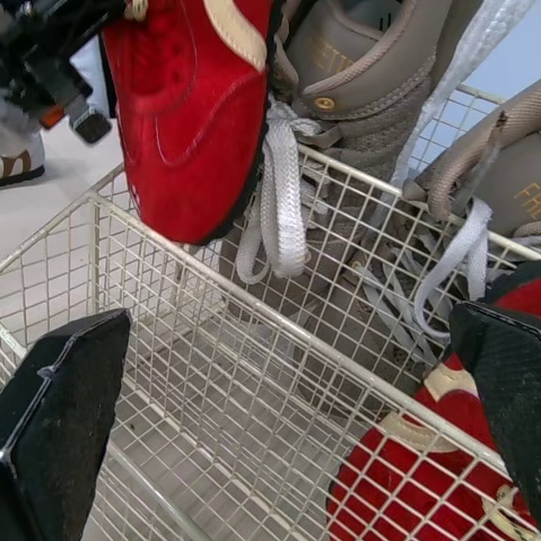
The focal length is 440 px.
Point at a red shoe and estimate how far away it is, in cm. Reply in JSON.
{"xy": [191, 95], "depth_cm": 16.5}
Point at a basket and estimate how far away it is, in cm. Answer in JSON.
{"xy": [226, 451], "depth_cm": 28.1}
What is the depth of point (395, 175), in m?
0.216
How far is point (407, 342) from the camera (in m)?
0.231
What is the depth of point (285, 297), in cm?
27.0
